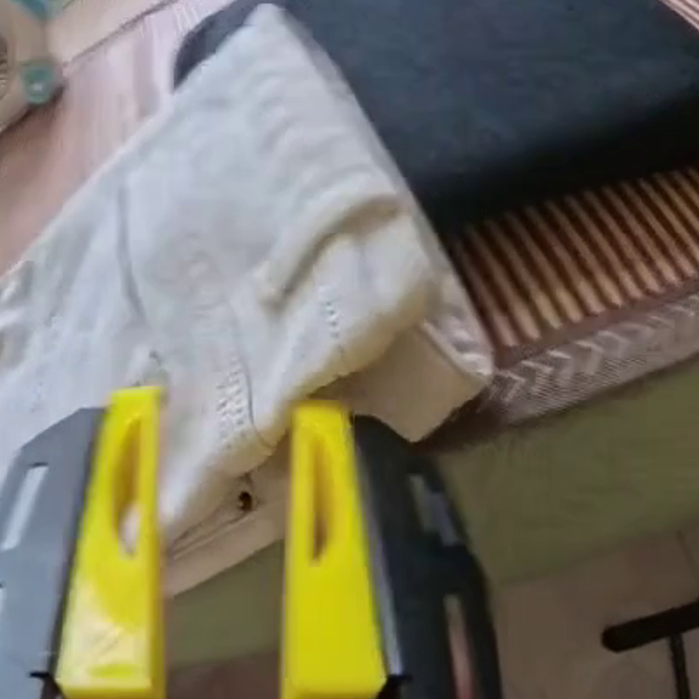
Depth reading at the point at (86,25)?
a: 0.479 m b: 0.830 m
b
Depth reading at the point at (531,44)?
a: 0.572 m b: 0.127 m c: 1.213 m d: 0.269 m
d
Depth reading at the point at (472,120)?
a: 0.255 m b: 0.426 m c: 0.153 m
a
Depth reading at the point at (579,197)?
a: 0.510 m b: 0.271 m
b
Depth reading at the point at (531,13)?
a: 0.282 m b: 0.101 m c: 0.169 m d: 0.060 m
a
